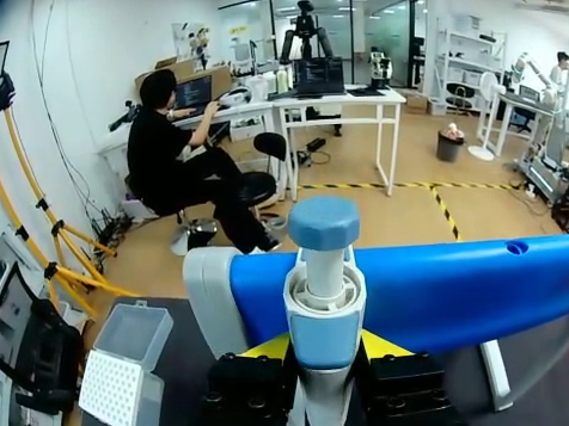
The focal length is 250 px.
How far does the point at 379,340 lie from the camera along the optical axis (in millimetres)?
85

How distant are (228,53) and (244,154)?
344.1 centimetres

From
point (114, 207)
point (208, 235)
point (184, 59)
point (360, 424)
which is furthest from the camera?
point (184, 59)

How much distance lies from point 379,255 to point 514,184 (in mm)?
2686

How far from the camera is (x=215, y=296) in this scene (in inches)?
3.85

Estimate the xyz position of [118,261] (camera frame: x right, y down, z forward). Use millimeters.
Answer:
(-1357, 345, 1709)

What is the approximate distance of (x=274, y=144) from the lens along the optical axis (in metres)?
1.363

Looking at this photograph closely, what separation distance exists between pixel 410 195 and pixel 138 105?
2.397 metres

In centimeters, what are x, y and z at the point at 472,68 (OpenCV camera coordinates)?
(295.2, -257.1, 284.6)

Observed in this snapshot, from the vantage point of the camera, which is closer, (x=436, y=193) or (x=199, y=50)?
(x=436, y=193)

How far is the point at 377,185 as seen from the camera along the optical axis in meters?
1.905

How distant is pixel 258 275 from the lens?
101 mm

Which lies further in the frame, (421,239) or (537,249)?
(421,239)

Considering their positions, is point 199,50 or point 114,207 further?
point 199,50

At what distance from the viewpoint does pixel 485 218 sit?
1.420m

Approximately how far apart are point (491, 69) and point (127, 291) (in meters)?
5.580

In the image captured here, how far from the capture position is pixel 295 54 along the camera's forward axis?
2.644m

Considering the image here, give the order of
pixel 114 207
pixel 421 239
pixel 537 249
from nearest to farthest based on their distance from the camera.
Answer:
1. pixel 537 249
2. pixel 421 239
3. pixel 114 207

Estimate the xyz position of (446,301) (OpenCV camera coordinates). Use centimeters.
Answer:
(7.1, 3.9, 9.1)

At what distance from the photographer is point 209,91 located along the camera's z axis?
163.9 cm

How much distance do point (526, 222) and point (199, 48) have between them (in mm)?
5030

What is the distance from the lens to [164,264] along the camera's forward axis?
160.8cm

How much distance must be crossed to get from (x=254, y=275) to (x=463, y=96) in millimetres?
2887
